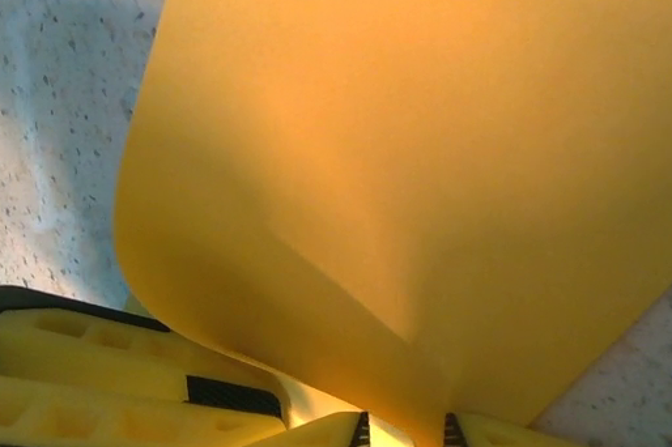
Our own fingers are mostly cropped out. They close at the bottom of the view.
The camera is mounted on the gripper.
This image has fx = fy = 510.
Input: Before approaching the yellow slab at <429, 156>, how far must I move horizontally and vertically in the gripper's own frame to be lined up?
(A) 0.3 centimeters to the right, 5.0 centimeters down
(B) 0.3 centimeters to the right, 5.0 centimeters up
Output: B
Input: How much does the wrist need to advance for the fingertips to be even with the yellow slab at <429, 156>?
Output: 0.9 centimeters
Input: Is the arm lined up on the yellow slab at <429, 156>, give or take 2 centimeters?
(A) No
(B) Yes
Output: A
